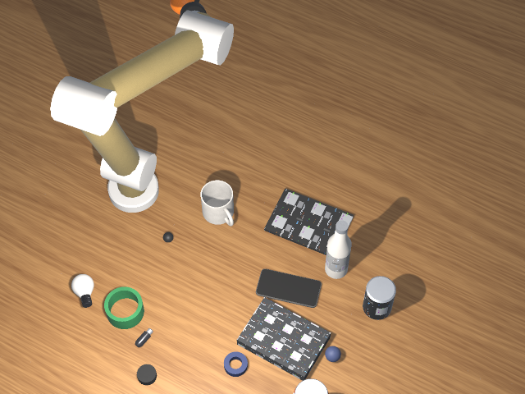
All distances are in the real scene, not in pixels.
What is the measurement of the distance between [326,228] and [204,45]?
0.624 m

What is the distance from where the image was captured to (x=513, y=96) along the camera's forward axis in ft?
9.774

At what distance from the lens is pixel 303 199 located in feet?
9.159

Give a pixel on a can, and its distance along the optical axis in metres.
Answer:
(379, 297), 2.532 metres

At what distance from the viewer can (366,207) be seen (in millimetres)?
2790

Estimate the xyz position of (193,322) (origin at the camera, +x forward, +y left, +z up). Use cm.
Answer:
(261.9, 17.6, -31.8)

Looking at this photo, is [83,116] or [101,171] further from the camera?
[101,171]

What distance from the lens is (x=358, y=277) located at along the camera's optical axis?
2.682 metres

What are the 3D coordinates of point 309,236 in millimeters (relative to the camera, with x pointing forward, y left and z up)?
(2732, -125, -106)

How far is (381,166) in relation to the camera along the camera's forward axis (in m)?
2.858

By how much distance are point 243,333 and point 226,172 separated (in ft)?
1.630

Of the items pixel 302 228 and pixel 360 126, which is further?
pixel 360 126

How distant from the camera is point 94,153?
2879 mm

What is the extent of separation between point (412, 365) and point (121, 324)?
732mm

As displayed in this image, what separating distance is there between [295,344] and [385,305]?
24.1 centimetres

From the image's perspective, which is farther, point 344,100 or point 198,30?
point 344,100

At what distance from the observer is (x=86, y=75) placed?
9.902ft

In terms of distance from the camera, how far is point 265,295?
2647mm
